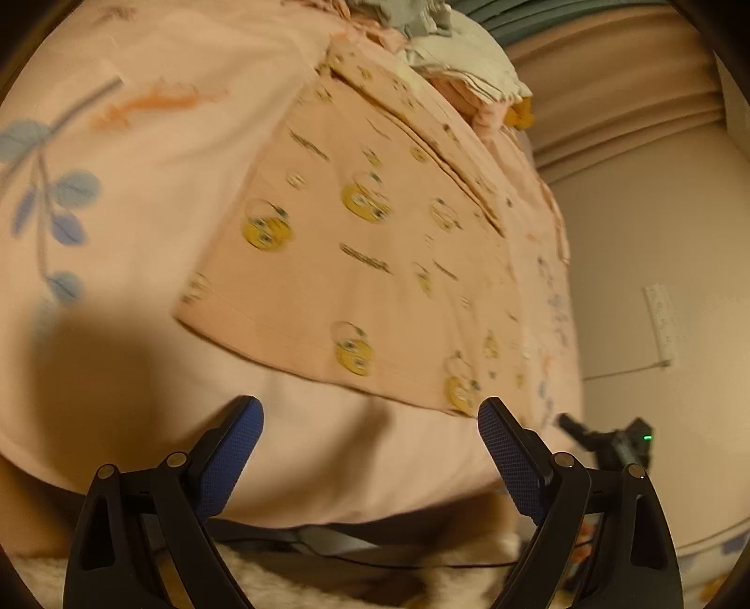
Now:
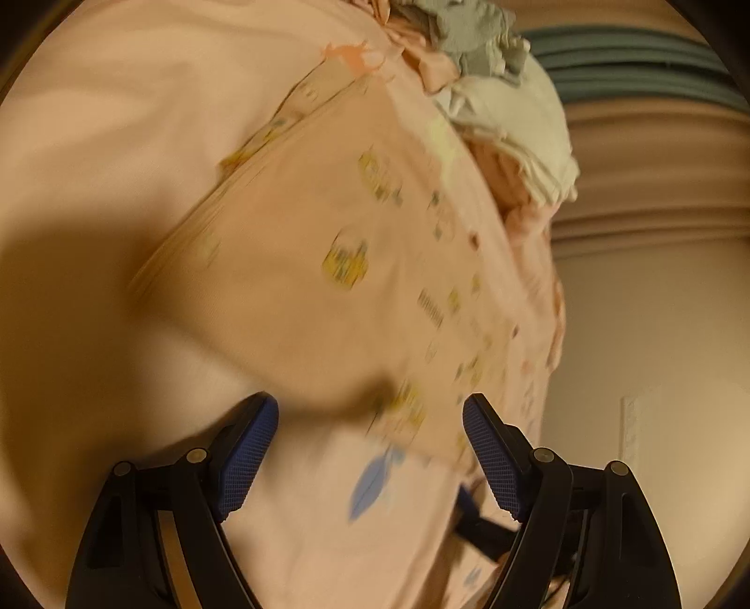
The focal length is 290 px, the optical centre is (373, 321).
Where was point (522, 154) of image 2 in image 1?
[464, 75]
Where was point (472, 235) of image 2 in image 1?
[445, 125]
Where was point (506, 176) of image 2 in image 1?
[460, 94]
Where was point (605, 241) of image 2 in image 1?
[588, 157]
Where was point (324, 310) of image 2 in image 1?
[369, 110]
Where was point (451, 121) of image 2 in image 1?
[410, 66]
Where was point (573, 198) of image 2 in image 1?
[519, 100]
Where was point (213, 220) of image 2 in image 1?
[322, 77]
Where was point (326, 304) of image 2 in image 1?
[369, 109]
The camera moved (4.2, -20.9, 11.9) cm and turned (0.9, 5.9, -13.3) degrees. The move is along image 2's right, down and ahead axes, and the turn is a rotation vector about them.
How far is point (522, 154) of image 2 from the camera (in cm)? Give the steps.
Same point in image 1: (464, 75)
Lens distortion: too large to triangulate
Depth by eye ≈ 31.2 cm
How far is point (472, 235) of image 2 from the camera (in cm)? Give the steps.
Same point in image 1: (445, 125)
Lens distortion: too large to triangulate
Depth by eye ≈ 31.8 cm
